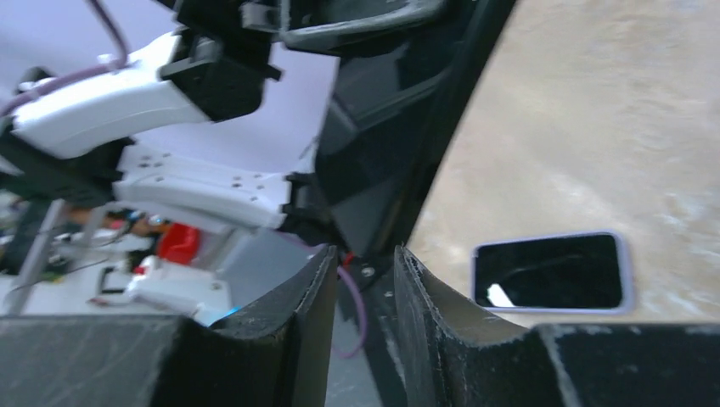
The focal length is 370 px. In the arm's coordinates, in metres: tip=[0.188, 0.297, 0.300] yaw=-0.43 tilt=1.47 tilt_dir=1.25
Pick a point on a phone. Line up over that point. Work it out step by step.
Phone: at (559, 273)
Where the gripper would land: (602, 371)
Gap right in the image ≈ -0.004 m
Gap up in the image ≈ 0.086 m
Image right, in the arm's axes = (cos(yaw), sin(yaw)) = (cos(-0.43), sin(-0.43)) = (0.909, -0.417)
Image up, in the arm's axes = (-sin(yaw), cos(yaw)) = (0.417, 0.909)
Move = gap right × image right + gap up × image up = -0.004 × (0.909, -0.417) + 0.086 × (0.417, 0.909) = (0.032, 0.080) m
Target = tip + move = (0.188, 0.297) + (0.032, 0.080) = (0.220, 0.377) m
Distance to move = √(0.032² + 0.080²) = 0.086 m
Lined up before the move (within 0.02 m)? 0.086 ≥ 0.02, so no
